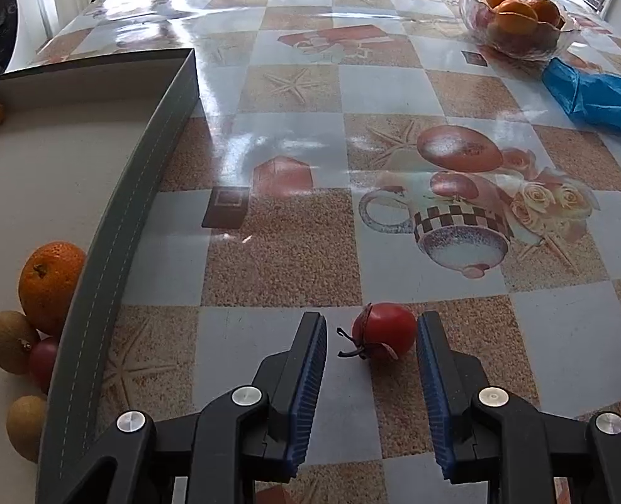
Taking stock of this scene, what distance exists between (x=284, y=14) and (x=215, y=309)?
0.29m

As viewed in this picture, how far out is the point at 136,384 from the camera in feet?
0.44

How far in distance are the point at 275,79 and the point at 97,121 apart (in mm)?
126

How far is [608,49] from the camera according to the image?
333 millimetres

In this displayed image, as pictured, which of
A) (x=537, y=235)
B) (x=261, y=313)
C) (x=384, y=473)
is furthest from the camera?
(x=537, y=235)

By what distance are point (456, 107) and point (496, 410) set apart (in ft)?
0.71

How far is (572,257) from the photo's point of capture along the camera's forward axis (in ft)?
0.54

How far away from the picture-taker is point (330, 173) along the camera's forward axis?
0.639 ft

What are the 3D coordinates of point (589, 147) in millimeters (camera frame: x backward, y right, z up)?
(-216, 195, 73)

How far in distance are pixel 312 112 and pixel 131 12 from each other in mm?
300

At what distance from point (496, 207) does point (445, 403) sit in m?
0.14

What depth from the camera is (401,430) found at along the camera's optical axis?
12.4cm

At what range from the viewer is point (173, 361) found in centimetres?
13.9

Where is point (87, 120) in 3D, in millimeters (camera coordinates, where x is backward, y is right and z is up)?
(-221, -154, 84)

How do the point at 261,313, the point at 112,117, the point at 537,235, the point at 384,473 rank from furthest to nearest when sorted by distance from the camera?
the point at 112,117
the point at 537,235
the point at 261,313
the point at 384,473

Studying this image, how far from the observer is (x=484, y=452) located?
6.4cm

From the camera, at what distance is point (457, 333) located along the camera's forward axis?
0.14 metres

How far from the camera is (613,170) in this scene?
202 millimetres

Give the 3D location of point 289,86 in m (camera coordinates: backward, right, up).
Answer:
(-0.241, -0.017, 0.109)

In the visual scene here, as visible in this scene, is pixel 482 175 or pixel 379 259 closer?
pixel 379 259

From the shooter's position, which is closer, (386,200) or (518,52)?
(386,200)

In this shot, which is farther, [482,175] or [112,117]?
[112,117]

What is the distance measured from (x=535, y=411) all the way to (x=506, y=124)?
0.21 metres
